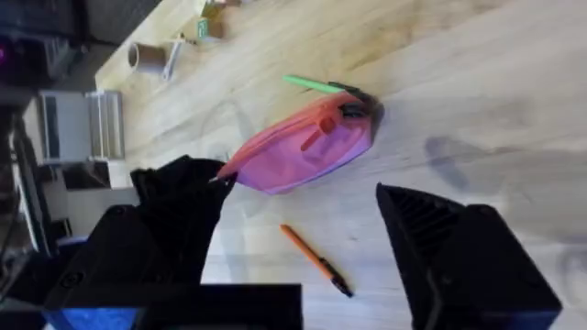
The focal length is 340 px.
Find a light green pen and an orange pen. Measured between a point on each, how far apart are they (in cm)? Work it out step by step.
Light green pen: pixel (315, 85), depth: about 45.3 cm
Orange pen: pixel (325, 267), depth: about 46.4 cm
Offset across the image: about 24.9 cm
Depth offset = 46.4 - 45.3 = 1.1 cm
Total distance = sqrt(offset across the image^2 + depth offset^2) = sqrt(24.9^2 + 1.1^2) = 24.9 cm
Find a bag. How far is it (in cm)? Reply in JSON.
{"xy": [308, 145], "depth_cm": 34.9}
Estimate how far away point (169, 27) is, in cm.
71.4
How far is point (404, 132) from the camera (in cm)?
38.3
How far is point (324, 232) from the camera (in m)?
0.47
